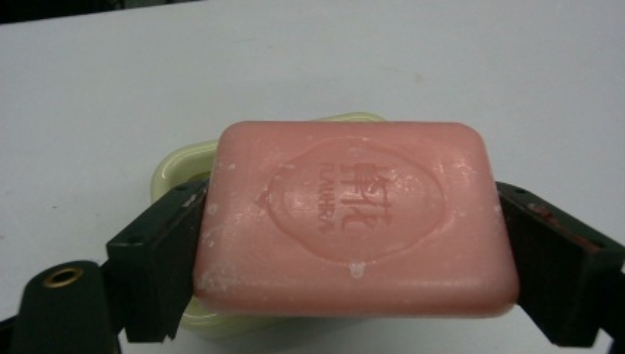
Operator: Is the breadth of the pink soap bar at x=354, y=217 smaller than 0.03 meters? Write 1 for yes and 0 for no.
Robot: 0
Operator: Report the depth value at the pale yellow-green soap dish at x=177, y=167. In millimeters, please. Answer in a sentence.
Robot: From where the picture was taken, the pale yellow-green soap dish at x=177, y=167 is about 151 millimeters away.
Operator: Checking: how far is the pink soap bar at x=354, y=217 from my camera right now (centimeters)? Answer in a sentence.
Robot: The distance from the camera to the pink soap bar at x=354, y=217 is 7.6 centimeters.
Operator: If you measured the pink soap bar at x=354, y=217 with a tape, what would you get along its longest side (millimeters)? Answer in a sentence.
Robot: In real life, the pink soap bar at x=354, y=217 is about 73 millimeters long.
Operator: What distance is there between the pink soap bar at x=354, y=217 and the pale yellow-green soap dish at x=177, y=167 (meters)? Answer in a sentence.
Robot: Measured point to point, the pink soap bar at x=354, y=217 and the pale yellow-green soap dish at x=177, y=167 are 0.106 meters apart.
